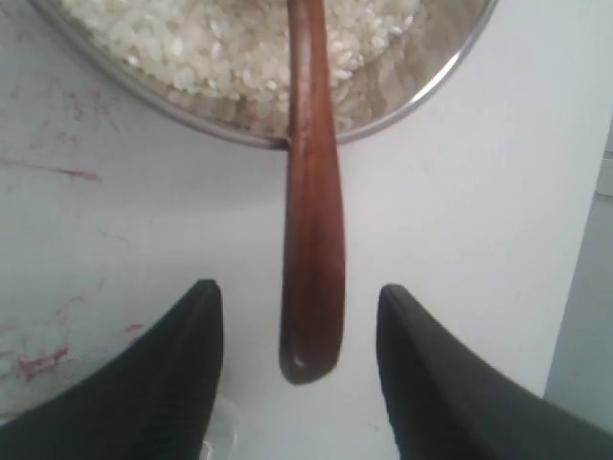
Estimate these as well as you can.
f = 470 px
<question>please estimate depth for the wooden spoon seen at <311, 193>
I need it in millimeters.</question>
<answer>109</answer>
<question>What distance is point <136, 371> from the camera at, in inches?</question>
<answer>3.0</answer>
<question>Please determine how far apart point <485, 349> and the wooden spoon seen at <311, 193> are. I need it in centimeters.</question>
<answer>24.5</answer>
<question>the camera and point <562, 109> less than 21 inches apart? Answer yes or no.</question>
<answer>Yes</answer>
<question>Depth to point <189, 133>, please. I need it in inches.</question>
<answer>6.5</answer>
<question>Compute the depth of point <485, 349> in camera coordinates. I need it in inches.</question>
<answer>12.0</answer>
